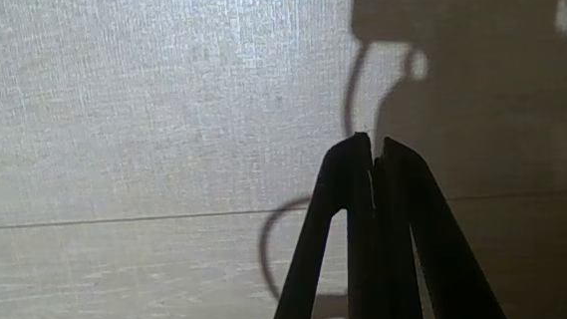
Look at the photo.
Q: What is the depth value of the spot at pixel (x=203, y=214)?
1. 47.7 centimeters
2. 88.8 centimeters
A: 1. 47.7 centimeters
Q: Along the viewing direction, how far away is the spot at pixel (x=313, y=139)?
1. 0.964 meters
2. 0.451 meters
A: 2. 0.451 meters
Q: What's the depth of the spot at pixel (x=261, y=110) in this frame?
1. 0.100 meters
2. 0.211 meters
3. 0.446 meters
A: 3. 0.446 meters
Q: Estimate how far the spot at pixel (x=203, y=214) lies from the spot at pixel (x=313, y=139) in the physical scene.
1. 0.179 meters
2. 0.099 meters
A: 2. 0.099 meters
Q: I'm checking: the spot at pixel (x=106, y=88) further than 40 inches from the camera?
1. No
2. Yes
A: 1. No
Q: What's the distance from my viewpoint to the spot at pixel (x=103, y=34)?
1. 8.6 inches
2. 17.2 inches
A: 2. 17.2 inches
